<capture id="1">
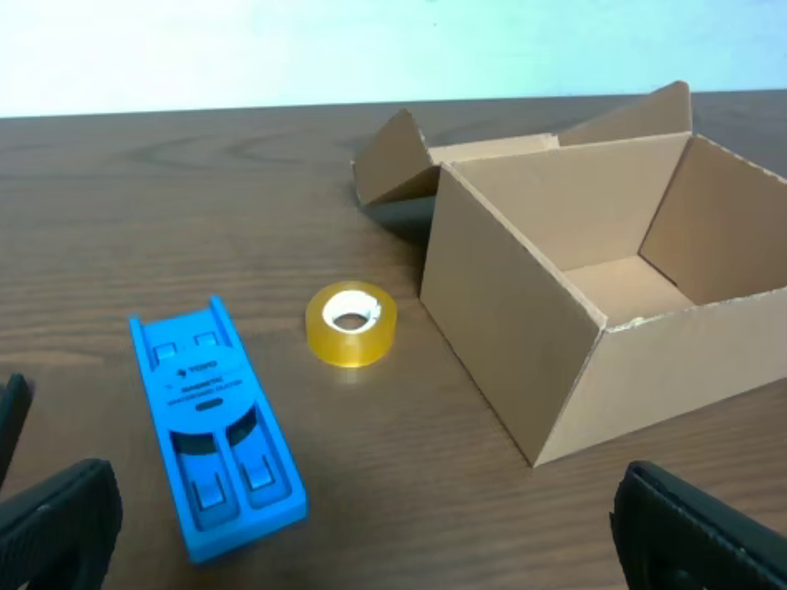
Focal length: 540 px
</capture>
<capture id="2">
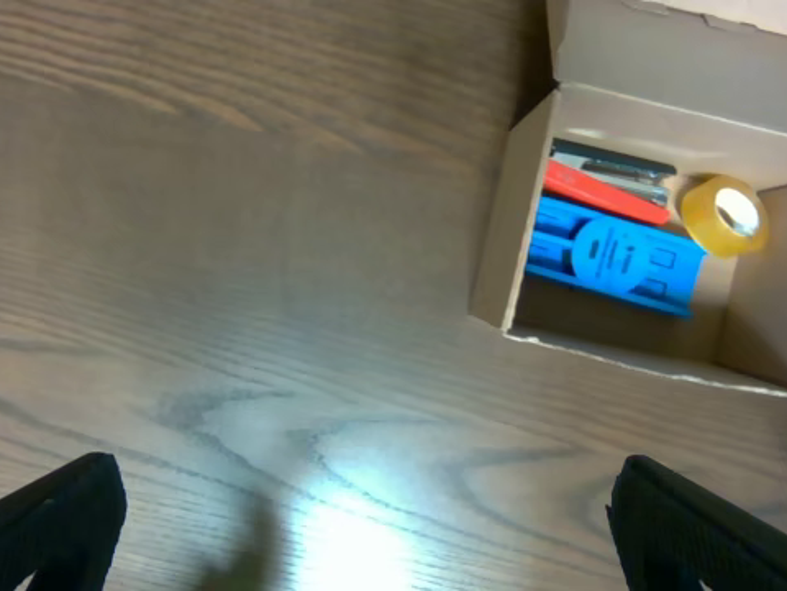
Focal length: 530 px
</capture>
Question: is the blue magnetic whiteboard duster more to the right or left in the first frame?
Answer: left

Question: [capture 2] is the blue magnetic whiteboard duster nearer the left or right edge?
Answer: right

